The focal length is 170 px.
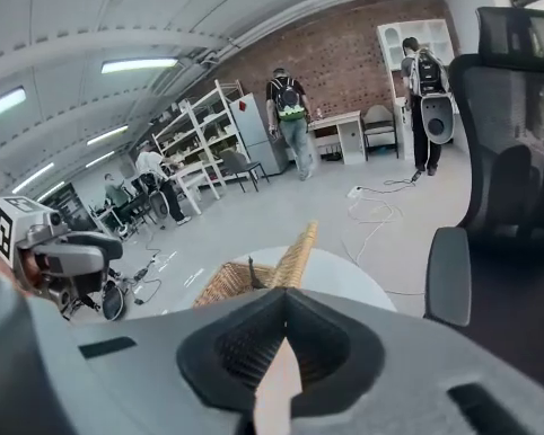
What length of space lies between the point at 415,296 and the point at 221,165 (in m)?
4.12

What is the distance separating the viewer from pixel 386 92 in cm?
188.7

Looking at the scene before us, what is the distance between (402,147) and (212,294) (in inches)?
105.32

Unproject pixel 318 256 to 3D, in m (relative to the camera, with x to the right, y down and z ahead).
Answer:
(0.106, 0.090, 0.374)

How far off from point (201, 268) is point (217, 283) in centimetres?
152.9

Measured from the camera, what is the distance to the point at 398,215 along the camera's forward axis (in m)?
1.20

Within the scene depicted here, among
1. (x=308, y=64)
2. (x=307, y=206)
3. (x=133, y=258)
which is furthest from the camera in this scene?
(x=133, y=258)

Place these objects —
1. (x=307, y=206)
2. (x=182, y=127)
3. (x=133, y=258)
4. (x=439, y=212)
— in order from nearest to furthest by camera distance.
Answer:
(x=439, y=212) → (x=307, y=206) → (x=133, y=258) → (x=182, y=127)

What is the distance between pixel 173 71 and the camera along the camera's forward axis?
2.40 metres

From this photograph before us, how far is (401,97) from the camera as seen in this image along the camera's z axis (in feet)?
5.79

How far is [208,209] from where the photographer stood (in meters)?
3.00

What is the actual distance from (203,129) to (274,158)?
6.189 ft

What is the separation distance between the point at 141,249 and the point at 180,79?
348.7 centimetres

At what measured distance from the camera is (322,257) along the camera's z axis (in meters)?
0.37

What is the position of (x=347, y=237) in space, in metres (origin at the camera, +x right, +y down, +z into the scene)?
(0.595, 0.163, 1.273)

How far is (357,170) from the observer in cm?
213.3

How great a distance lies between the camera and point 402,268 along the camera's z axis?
34.14 inches

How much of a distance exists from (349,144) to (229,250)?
2.43 meters

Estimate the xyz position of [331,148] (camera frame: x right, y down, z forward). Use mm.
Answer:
(1071, -1262, 2814)

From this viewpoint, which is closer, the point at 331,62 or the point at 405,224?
the point at 405,224

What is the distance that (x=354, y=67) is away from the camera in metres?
1.86

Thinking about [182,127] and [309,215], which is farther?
[182,127]

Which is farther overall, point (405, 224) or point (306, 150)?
point (306, 150)
